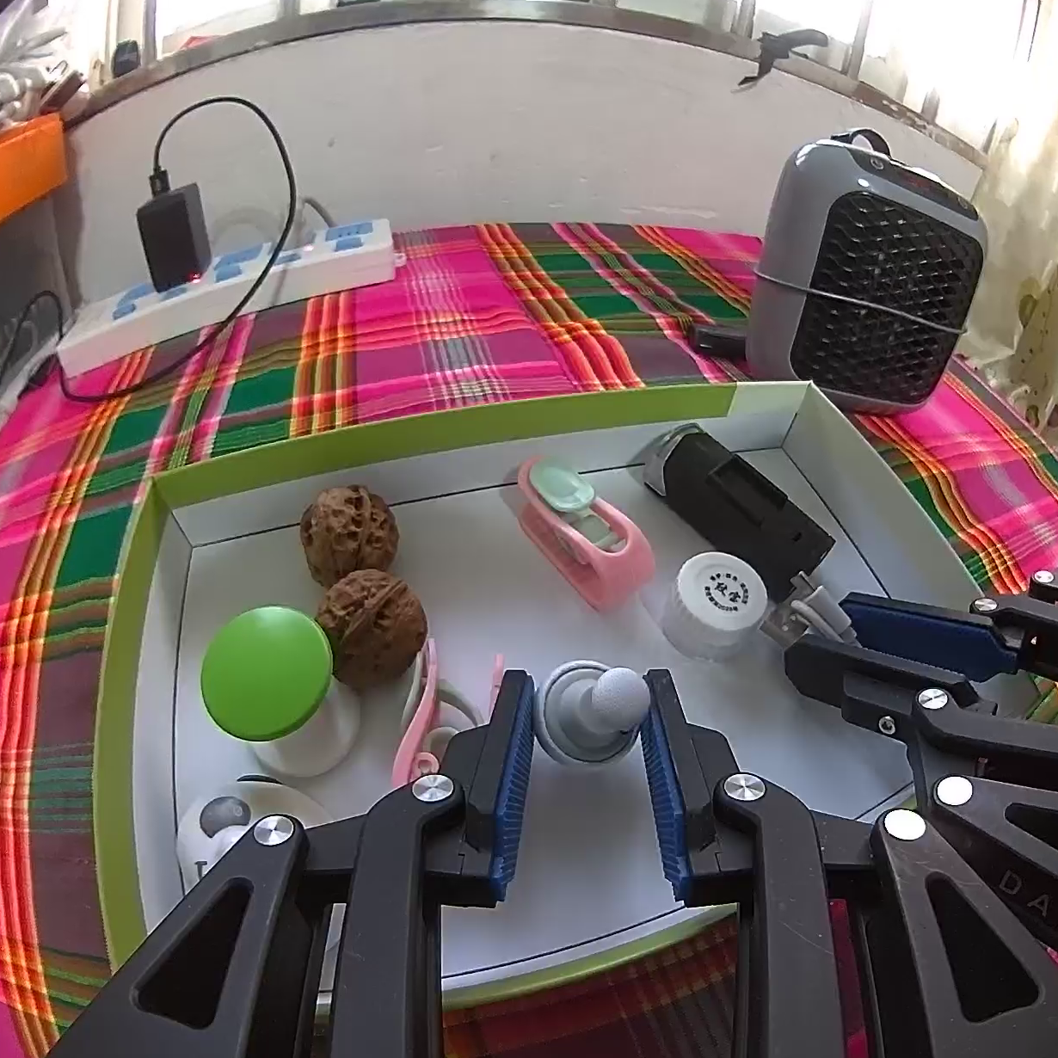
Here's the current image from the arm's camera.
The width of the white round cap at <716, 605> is 25 mm.
